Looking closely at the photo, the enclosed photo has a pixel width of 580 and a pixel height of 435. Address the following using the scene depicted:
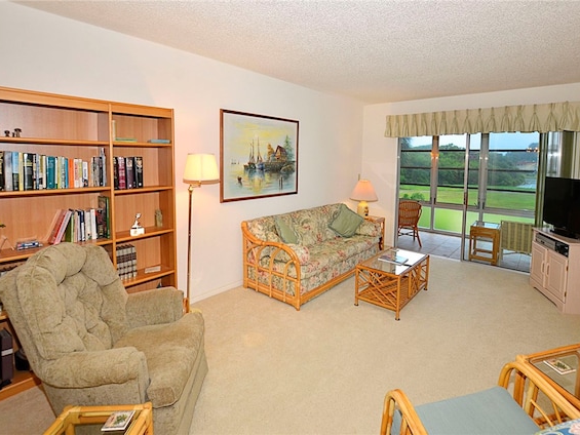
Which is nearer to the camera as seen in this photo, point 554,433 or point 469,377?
point 554,433

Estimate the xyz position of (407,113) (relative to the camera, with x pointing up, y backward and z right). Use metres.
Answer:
(1.84, -6.23, 2.07)

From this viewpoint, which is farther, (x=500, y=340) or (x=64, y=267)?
(x=500, y=340)

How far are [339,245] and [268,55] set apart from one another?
255 cm

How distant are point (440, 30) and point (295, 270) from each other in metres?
2.66

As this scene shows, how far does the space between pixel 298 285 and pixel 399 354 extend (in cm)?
129

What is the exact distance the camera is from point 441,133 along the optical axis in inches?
226

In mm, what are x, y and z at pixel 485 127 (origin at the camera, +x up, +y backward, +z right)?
(1363, -5305, 2961)

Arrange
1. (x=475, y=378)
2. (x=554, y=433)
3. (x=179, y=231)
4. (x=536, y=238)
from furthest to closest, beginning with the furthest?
1. (x=536, y=238)
2. (x=179, y=231)
3. (x=475, y=378)
4. (x=554, y=433)

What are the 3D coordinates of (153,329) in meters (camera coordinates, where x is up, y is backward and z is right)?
(-0.77, -2.49, -0.94)

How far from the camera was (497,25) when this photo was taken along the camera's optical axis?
276 centimetres

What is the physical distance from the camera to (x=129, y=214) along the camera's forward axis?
11.6 ft

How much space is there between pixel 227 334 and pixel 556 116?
507cm

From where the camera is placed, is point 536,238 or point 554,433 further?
point 536,238

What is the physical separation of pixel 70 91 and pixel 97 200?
3.02 ft

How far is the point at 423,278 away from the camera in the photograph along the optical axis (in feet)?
15.4

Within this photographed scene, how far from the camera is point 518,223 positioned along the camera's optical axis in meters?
5.36

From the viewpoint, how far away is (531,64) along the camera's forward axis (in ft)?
12.5

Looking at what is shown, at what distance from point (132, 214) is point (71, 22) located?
5.51ft

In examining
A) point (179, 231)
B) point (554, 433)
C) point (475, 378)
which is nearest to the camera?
point (554, 433)

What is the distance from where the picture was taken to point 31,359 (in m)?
1.89

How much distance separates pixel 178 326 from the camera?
248 cm

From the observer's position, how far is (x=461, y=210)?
6621mm
